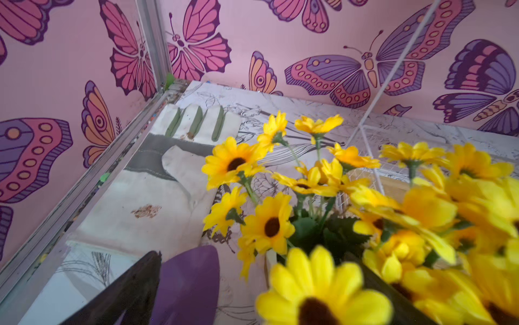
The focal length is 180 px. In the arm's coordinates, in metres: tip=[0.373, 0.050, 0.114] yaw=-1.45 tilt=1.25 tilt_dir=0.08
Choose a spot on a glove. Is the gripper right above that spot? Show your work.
Glove: pixel (145, 197)
Where the gripper would land: (239, 300)
Gap right in the image ≈ -0.120 m
Gap up in the image ≈ 0.096 m
Image right, in the arm's axes = (cos(yaw), sin(yaw)) = (cos(-1.45), sin(-1.45)) = (0.121, -0.993)
Image up, in the arm's axes = (-sin(yaw), cos(yaw)) = (0.993, 0.121)
Move = gap right * image right + gap up * image up = -0.120 * (0.121, -0.993) + 0.096 * (0.993, 0.121) = (0.081, 0.131) m
Target = tip + move = (0.373, 0.050) + (0.081, 0.131) = (0.454, 0.181) m
Length of the move = sqrt(0.081^2 + 0.131^2) = 0.154 m
Lined up (within 0.02 m)? 0.154 >= 0.02, so no
